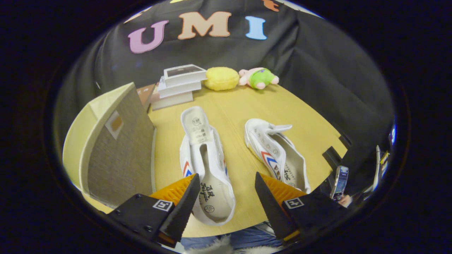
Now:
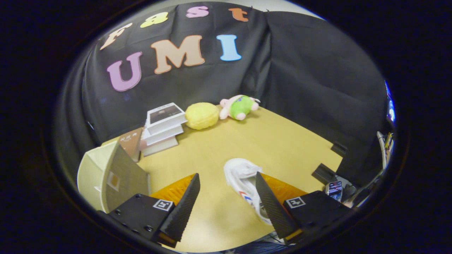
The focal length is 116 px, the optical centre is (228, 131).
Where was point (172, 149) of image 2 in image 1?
[186, 104]
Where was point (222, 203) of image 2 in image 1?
[237, 163]
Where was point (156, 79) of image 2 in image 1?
[178, 44]
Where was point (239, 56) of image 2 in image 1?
[264, 37]
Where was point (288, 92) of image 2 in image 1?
[305, 79]
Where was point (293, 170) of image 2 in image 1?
[306, 143]
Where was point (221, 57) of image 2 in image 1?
[247, 34]
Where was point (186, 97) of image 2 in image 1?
[205, 63]
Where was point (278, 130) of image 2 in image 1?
[294, 106]
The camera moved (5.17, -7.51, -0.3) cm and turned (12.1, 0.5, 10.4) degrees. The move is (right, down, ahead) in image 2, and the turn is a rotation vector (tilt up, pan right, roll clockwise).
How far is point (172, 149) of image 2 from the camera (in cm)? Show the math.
In image 1: (186, 104)
Lens distortion: too large to triangulate
Depth ~ 43.3 cm
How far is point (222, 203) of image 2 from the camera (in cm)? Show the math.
In image 1: (237, 163)
Lens distortion: too large to triangulate
Depth ~ 23.6 cm
